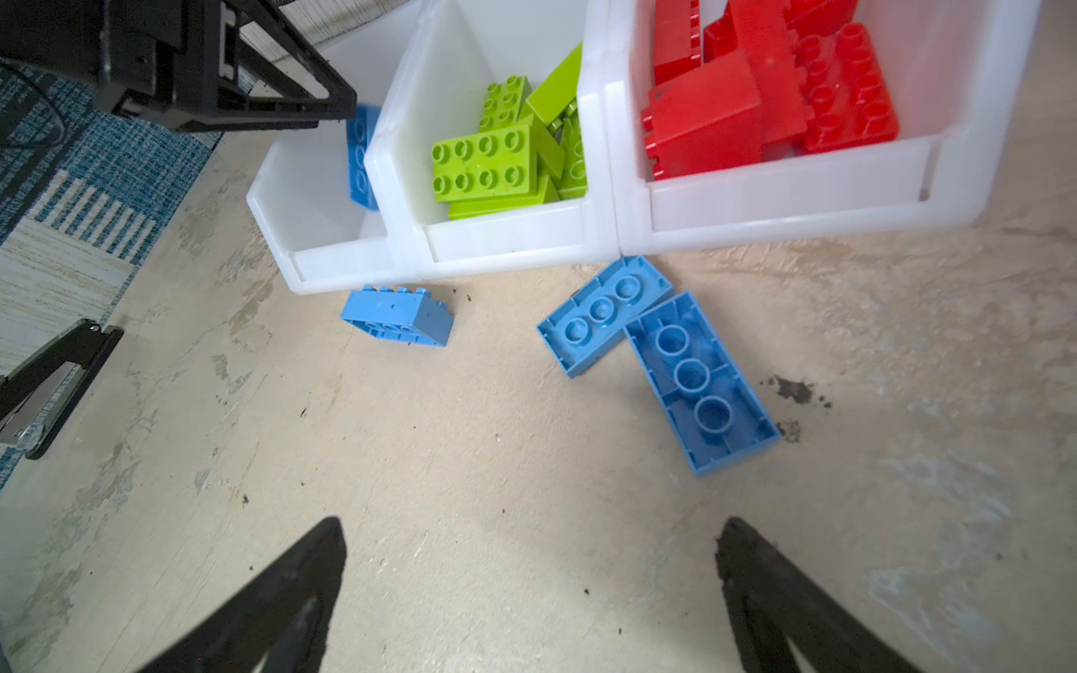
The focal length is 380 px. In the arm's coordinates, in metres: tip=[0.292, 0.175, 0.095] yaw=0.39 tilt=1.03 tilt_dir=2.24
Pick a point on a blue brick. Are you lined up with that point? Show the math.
Blue brick: at (405, 316)
Spot straight below the gripper: (607, 549)
Error right in the image ≈ -0.096 m
Error up in the image ≈ 0.111 m
Image right, in the arm's axes = (cos(yaw), sin(yaw)) = (cos(0.39), sin(0.39)) = (0.925, 0.380)
Image up, in the arm's axes = (-sin(yaw), cos(yaw)) = (-0.380, 0.925)
Move = error right · image right + error up · image up = -0.096 · (0.925, 0.380) + 0.111 · (-0.380, 0.925) = (-0.131, 0.066) m
Goal = tip + move = (0.292, 0.175) + (-0.131, 0.066) = (0.161, 0.241) m
Length of the move = √((-0.131)² + 0.066²) = 0.147 m
Lined up (within 0.02 m)? 0.147 ≥ 0.02, so no
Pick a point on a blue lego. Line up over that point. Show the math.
Blue lego: at (719, 419)
Spot straight below the gripper: (607, 549)
Error right in the image ≈ 0.053 m
Error up in the image ≈ 0.040 m
Image right, in the arm's axes = (cos(yaw), sin(yaw)) = (cos(0.39), sin(0.39)) = (0.925, 0.380)
Image up, in the arm's axes = (-sin(yaw), cos(yaw)) = (-0.380, 0.925)
Move = error right · image right + error up · image up = 0.053 · (0.925, 0.380) + 0.040 · (-0.380, 0.925) = (0.034, 0.057) m
Goal = tip + move = (0.292, 0.175) + (0.034, 0.057) = (0.326, 0.232) m
Length of the move = √(0.034² + 0.057²) = 0.066 m
Already lined up (within 0.02 m)? 0.066 ≥ 0.02, so no
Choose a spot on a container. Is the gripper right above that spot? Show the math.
Container: at (477, 43)
Spot straight below the gripper: (607, 549)
Error right in the image ≈ -0.046 m
Error up in the image ≈ 0.295 m
Image right, in the arm's axes = (cos(yaw), sin(yaw)) = (cos(0.39), sin(0.39)) = (0.925, 0.380)
Image up, in the arm's axes = (-sin(yaw), cos(yaw)) = (-0.380, 0.925)
Move = error right · image right + error up · image up = -0.046 · (0.925, 0.380) + 0.295 · (-0.380, 0.925) = (-0.155, 0.255) m
Goal = tip + move = (0.292, 0.175) + (-0.155, 0.255) = (0.137, 0.430) m
Length of the move = √((-0.155)² + 0.255²) = 0.298 m
Lined up (within 0.02 m)? 0.298 ≥ 0.02, so no
